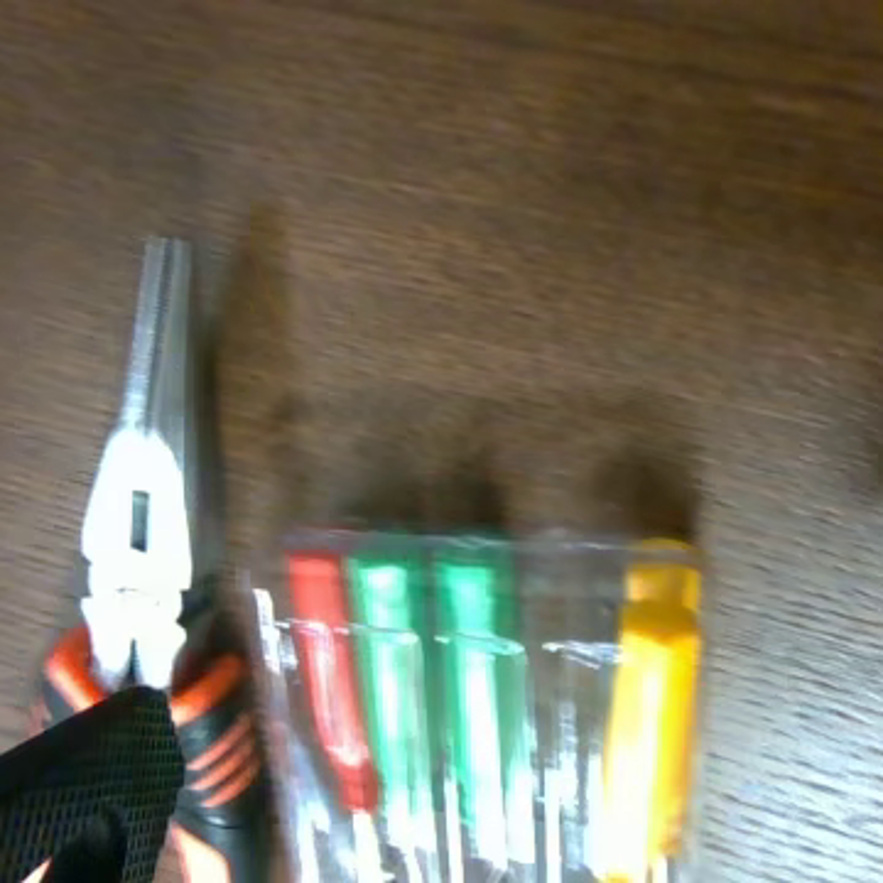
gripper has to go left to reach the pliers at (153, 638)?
Yes
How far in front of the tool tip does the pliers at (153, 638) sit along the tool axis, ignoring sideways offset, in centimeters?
4.0 centimeters
